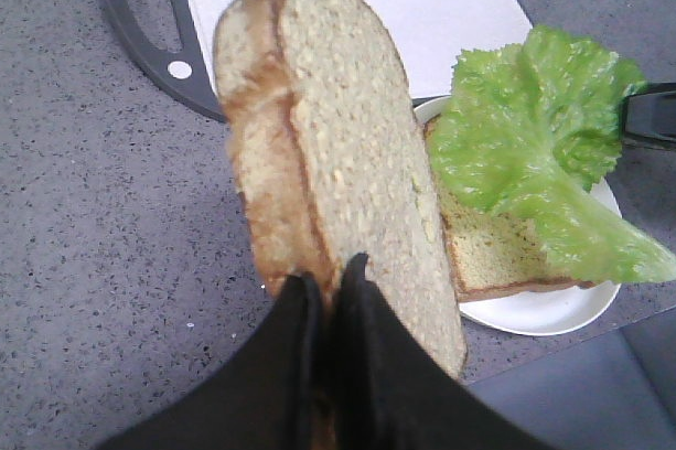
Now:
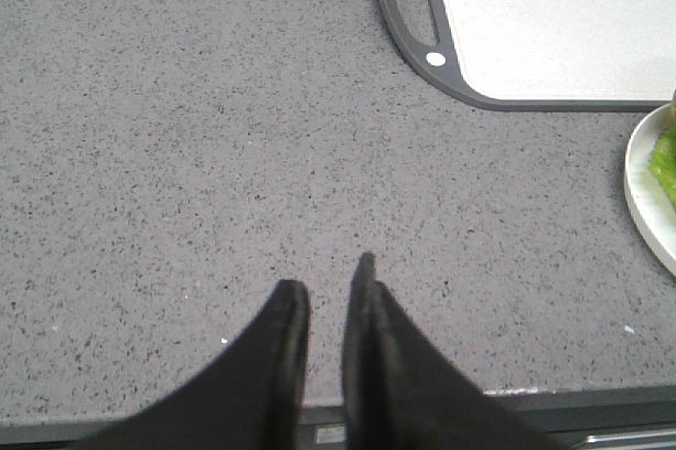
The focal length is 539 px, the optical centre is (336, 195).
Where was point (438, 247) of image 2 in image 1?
[195, 307]
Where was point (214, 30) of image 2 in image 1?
out of view
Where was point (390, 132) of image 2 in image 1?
[132, 170]
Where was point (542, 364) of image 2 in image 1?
hidden
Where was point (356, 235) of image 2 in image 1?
[96, 313]
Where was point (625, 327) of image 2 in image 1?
hidden
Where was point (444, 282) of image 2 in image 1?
[204, 349]
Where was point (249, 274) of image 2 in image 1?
out of view
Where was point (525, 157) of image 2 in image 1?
hidden
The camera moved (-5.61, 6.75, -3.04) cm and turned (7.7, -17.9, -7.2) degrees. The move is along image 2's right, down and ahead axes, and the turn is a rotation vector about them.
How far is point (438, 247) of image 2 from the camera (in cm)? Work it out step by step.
In image 1: (195, 307)
Lens distortion: small
Without the rotation = (195, 307) rotated by (-7.7, 17.9, 7.2) degrees = (347, 372)
Disparity in y = 372 - 247 = 125 px
Pixels from centre = 372 - 195 = 177 px
Depth = (focal length * move down - pixels from centre * move ahead) / disparity = (539 * 6.75 - 177 * (-3.04)) / 125 = (3638.25 - (-538.08)) / 125 = 4176.33 / 125 = 33.4 cm
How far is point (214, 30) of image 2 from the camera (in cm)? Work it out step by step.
In image 1: out of view, so can't triangulate
Depth by eye: about 44.2 cm
